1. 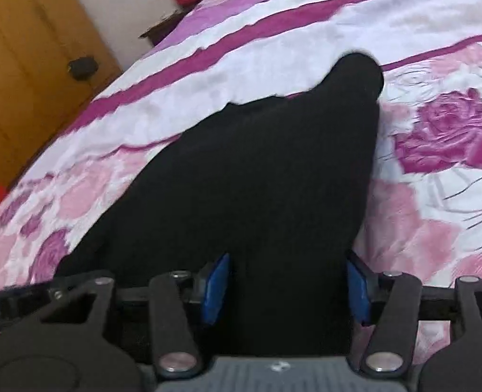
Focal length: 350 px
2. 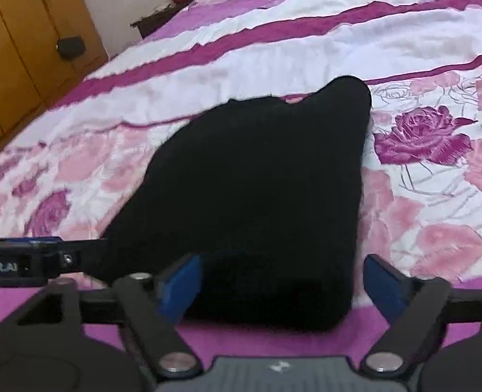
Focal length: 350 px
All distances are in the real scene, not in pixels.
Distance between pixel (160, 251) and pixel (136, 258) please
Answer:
2.2 centimetres
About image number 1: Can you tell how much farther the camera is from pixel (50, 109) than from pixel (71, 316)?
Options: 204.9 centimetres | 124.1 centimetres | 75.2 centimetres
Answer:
204.9 centimetres
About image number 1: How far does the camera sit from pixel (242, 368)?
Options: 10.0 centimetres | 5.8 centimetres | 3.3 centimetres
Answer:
5.8 centimetres
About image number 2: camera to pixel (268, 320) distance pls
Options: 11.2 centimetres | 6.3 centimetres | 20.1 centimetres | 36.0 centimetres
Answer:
20.1 centimetres
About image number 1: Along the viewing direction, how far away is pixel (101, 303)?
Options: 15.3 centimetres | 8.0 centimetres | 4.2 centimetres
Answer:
8.0 centimetres
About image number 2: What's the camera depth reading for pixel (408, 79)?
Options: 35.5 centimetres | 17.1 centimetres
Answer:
35.5 centimetres
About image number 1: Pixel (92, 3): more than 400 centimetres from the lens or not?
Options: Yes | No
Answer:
No
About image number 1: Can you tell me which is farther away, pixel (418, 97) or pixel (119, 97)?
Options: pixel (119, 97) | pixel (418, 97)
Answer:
pixel (119, 97)
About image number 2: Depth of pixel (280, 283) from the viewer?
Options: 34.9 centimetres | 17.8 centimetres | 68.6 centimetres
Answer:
17.8 centimetres
